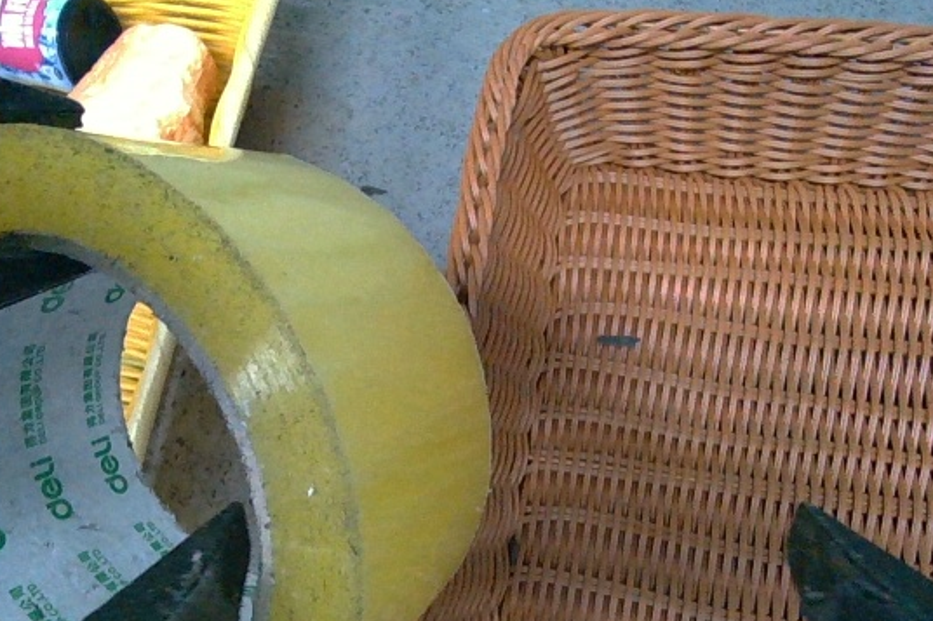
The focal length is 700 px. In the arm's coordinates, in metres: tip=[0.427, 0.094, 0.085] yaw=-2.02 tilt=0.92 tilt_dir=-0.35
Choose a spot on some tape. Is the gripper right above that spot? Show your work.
Tape: pixel (326, 334)
Spot straight below the gripper: (523, 599)
Gap right in the image ≈ -0.023 m
Gap up in the image ≈ 0.021 m
Image right, in the arm's axes = (cos(yaw), sin(yaw)) = (cos(-2.02), sin(-2.02)) = (-0.434, -0.901)
Image up, in the arm's axes = (-sin(yaw), cos(yaw)) = (0.901, -0.434)
Move = gap right × image right + gap up × image up = -0.023 × (-0.434, -0.901) + 0.021 × (0.901, -0.434) = (0.029, 0.012) m
New position = tip + move = (0.427, 0.094) + (0.029, 0.012) = (0.456, 0.106) m
Length of the move = √(0.029² + 0.012²) = 0.031 m
Lined up (within 0.02 m)? 0.031 ≥ 0.02, so no
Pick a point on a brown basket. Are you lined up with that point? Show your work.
Brown basket: pixel (728, 244)
Spot straight below the gripper: (523, 599)
Gap right in the image ≈ 0.088 m
Gap up in the image ≈ 0.140 m
Image right, in the arm's axes = (cos(yaw), sin(yaw)) = (cos(-2.02), sin(-2.02)) = (-0.434, -0.901)
Image up, in the arm's axes = (-sin(yaw), cos(yaw)) = (0.901, -0.434)
Move = gap right × image right + gap up × image up = 0.088 × (-0.434, -0.901) + 0.140 × (0.901, -0.434) = (0.088, -0.140) m
New position = tip + move = (0.427, 0.094) + (0.088, -0.140) = (0.515, -0.046) m
Length of the move = √(0.088² + (-0.140)²) = 0.165 m
Lined up (within 0.02 m)? 0.165 ≥ 0.02, so no
